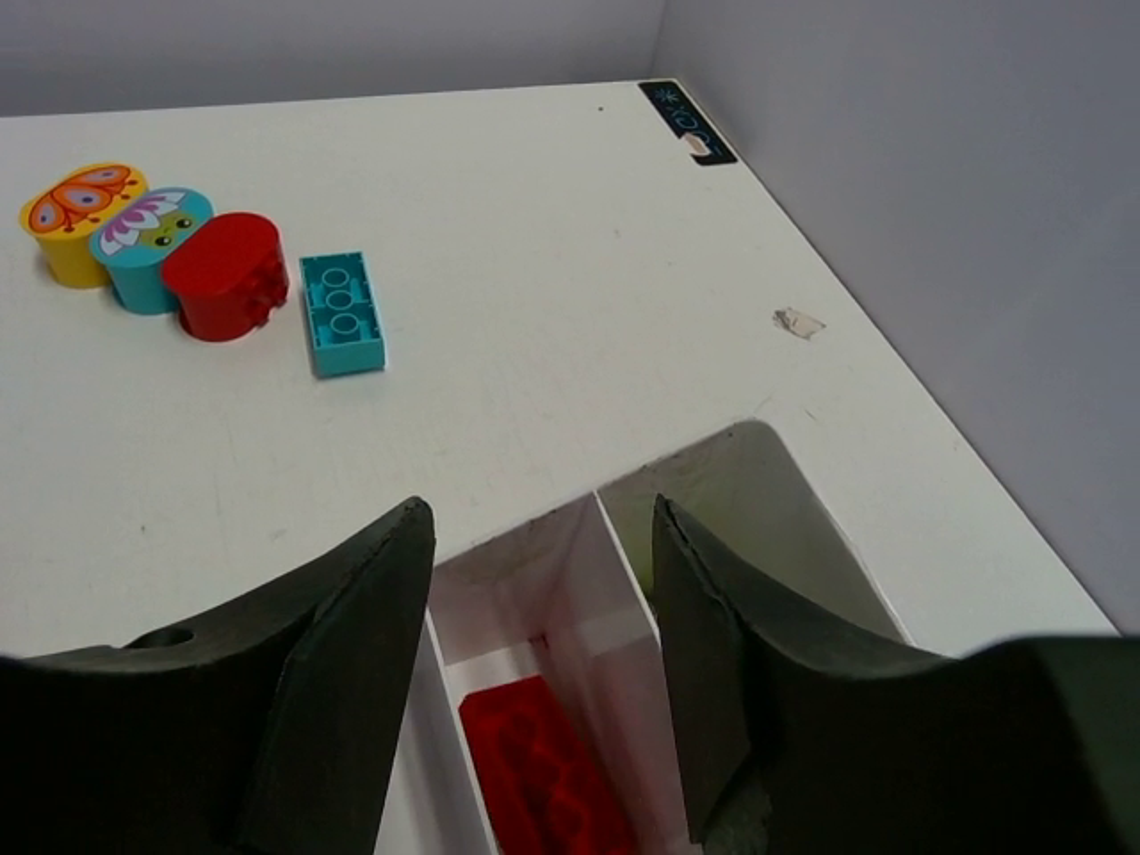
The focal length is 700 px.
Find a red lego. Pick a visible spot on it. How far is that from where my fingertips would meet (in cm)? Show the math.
Where the fingertips would meet: at (540, 515), depth ≈ 14.9 cm
Red lego: at (227, 280), depth ≈ 32.4 cm
Forward = object depth - fingertip depth = 32.4 - 14.9 = 17.5 cm
Right of the fingertips ≈ -15.5 cm
Down from the fingertips ≈ -9.0 cm
Straight-line distance = sqrt(forward^2 + right^2 + down^2) = sqrt(17.5^2 + (-15.5)^2 + (-9.0)^2) = 25.0 cm
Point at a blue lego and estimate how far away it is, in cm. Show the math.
Position in the image: (346, 337)
Edge pixels: (308, 318), (375, 309)
Span in pixels = sqrt((375 - 308)^2 + (318 - 309)^2) = 68 px
Real span ≈ 3.2 cm
Depth = focal length * real span / span in pixels = 700 * 3.2 / 68 = 32.9 cm
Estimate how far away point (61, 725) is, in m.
0.046
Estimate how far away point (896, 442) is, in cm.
37.2
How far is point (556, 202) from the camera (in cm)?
44.5
